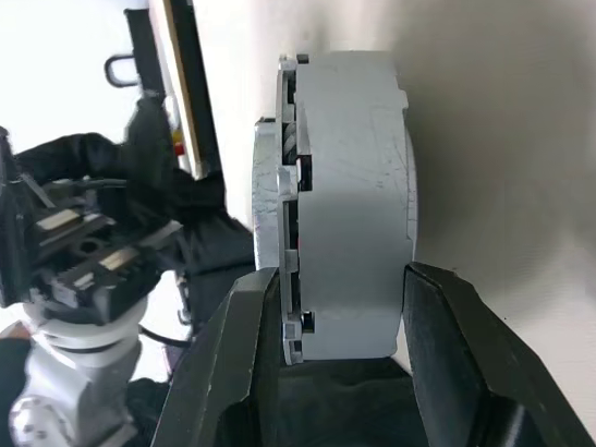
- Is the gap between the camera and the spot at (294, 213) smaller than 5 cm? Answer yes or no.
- no
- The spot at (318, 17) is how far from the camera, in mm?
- The spot at (318, 17) sits about 195 mm away.
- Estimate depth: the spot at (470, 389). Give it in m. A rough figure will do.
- That's 0.06 m.
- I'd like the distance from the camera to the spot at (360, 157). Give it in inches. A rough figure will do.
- The depth is 4 in.
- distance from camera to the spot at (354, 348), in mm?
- That's 107 mm.
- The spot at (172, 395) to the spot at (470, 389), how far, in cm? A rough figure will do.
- roughly 4 cm
